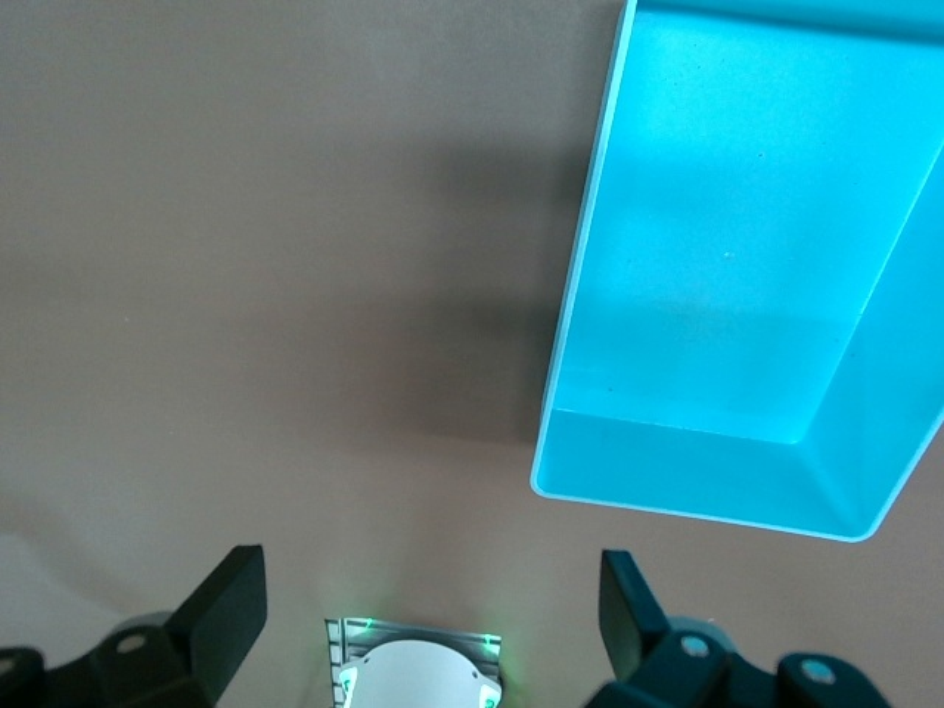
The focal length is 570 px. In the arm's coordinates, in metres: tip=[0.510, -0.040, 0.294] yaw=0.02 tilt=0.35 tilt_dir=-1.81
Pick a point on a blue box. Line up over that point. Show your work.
Blue box: pixel (745, 375)
Going straight down, the gripper lands at: (492, 264)
Gap right in the image ≈ 0.203 m
Gap up in the image ≈ -0.089 m
Image right, in the arm's axes = (cos(yaw), sin(yaw)) = (cos(0.02), sin(0.02)) = (1.000, 0.020)
Image up, in the arm's axes = (-sin(yaw), cos(yaw)) = (-0.020, 1.000)
Move = gap right × image right + gap up × image up = 0.203 × (1.000, 0.020) + (-0.089) × (-0.020, 1.000) = (0.205, -0.085) m
New position = tip + move = (0.510, -0.040) + (0.205, -0.085) = (0.715, -0.125) m
Distance to move = √(0.205² + (-0.085)²) = 0.222 m
Lined up before the move (within 0.02 m)? 0.222 ≥ 0.02, so no
